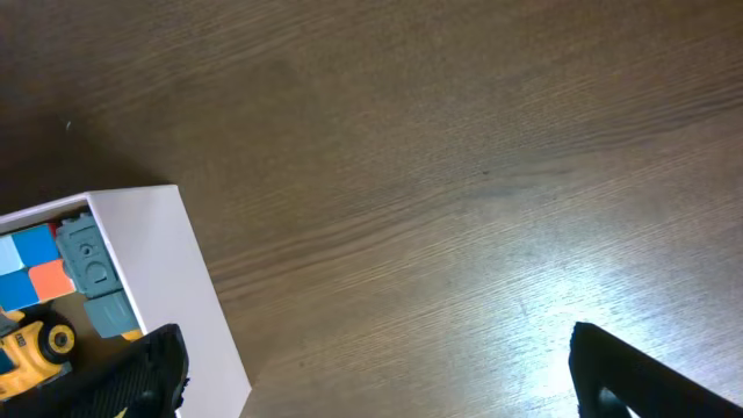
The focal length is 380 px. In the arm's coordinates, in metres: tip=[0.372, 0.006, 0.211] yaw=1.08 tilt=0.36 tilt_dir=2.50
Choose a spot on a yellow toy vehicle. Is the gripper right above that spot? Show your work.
Yellow toy vehicle: at (37, 340)
Going straight down, the gripper lands at: (354, 229)
Offset right in the picture ≈ -0.234 m
Offset up in the picture ≈ -0.078 m
Picture right, in the arm's axes = (cos(yaw), sin(yaw)) = (cos(1.08), sin(1.08)) = (0.471, 0.882)
Picture up, in the arm's axes = (-sin(yaw), cos(yaw)) = (-0.882, 0.471)
Move = offset right · picture right + offset up · picture up = -0.234 · (0.471, 0.882) + (-0.078) · (-0.882, 0.471) = (-0.041, -0.243) m
Target = tip + move = (0.372, 0.006) + (-0.041, -0.243) = (0.331, -0.237) m
Distance to move = √((-0.041)² + (-0.243)²) = 0.246 m
Lined up (within 0.02 m)? 0.246 ≥ 0.02, so no
